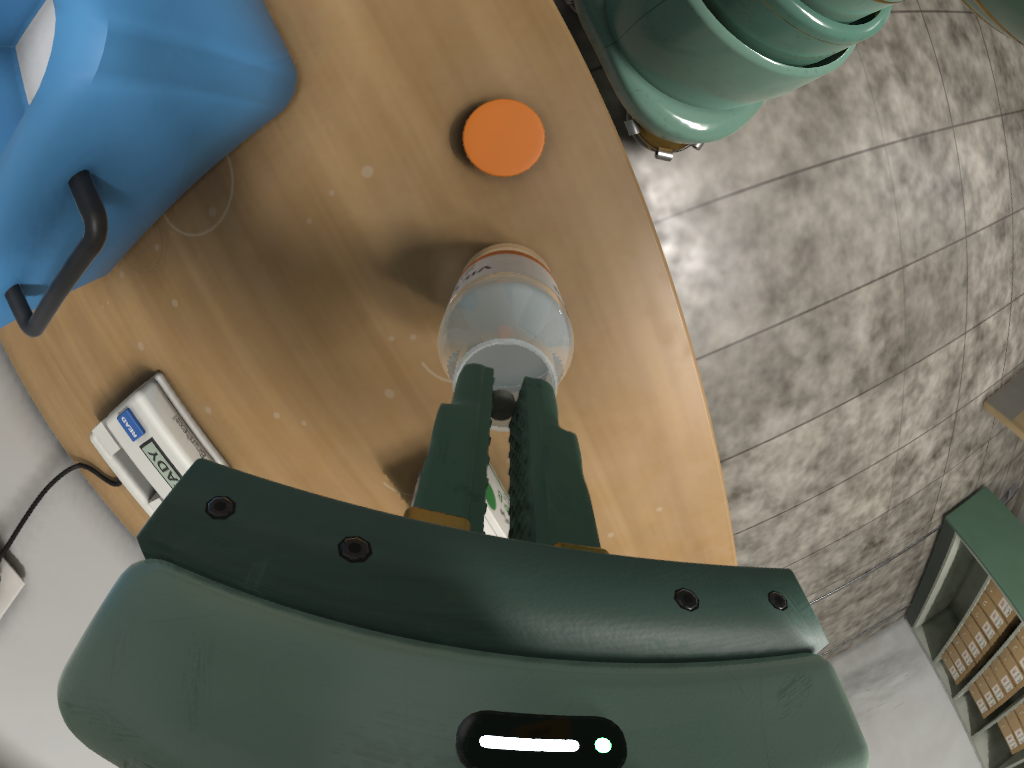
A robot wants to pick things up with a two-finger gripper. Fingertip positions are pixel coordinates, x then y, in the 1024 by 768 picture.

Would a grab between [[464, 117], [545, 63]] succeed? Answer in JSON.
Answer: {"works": false, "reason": "finger_hits_object"}

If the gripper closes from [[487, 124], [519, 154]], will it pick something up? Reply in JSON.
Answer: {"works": false, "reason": "too_narrow"}

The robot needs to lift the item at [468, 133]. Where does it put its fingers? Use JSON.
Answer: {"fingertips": [[446, 148], [562, 131]]}

